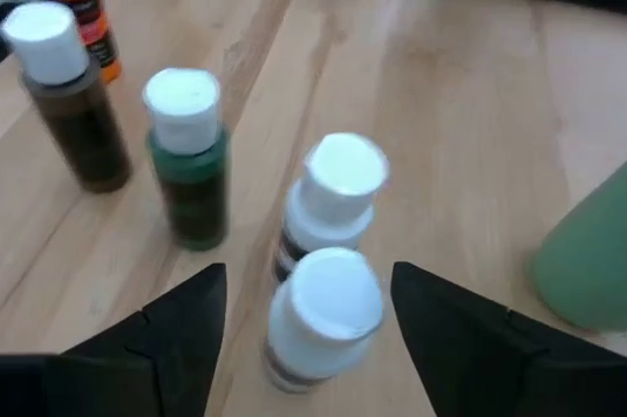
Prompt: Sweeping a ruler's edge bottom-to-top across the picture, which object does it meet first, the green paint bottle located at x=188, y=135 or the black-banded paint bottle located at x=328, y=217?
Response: the black-banded paint bottle

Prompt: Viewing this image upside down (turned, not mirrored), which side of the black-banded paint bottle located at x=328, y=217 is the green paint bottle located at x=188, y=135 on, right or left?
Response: right

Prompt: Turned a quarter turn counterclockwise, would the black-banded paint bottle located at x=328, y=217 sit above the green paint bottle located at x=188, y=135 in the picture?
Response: yes

